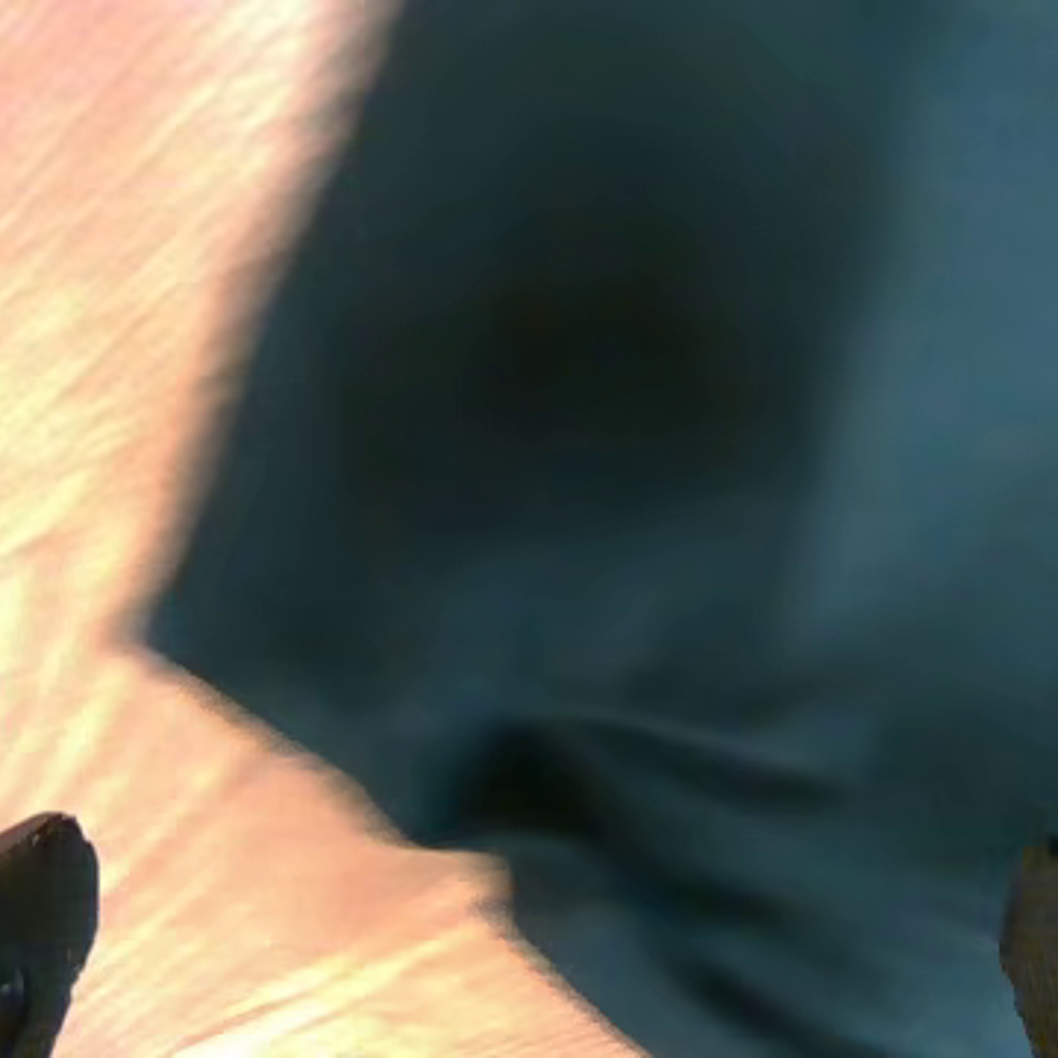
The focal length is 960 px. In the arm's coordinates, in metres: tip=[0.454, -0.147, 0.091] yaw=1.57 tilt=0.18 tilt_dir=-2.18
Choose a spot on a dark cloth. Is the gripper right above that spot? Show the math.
Dark cloth: pixel (850, 509)
Going straight down, the gripper lands at: (627, 533)
Offset right in the picture ≈ 0.041 m
Offset up in the picture ≈ 0.008 m
Picture right, in the arm's axes = (cos(yaw), sin(yaw)) = (cos(1.57), sin(1.57)) = (0.001, 1.000)
Picture up, in the arm's axes = (-sin(yaw), cos(yaw)) = (-1.000, 0.001)
Move = offset right · picture right + offset up · picture up = 0.041 · (0.001, 1.000) + 0.008 · (-1.000, 0.001) = (-0.008, 0.041) m
Target = tip + move = (0.454, -0.147) + (-0.008, 0.041) = (0.446, -0.106) m
Length of the move = √((-0.008)² + 0.041²) = 0.042 m
Lined up (within 0.02 m)? 0.042 ≥ 0.02, so no
